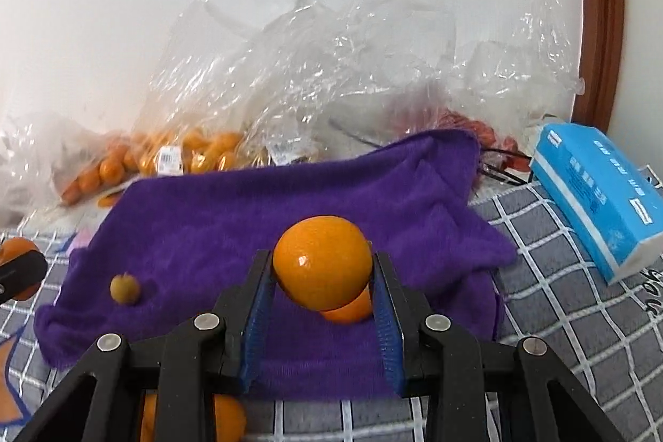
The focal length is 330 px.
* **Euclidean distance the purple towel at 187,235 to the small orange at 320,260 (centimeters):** 24.4
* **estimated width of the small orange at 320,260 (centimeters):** 3.3
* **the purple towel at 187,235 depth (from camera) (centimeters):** 30.4
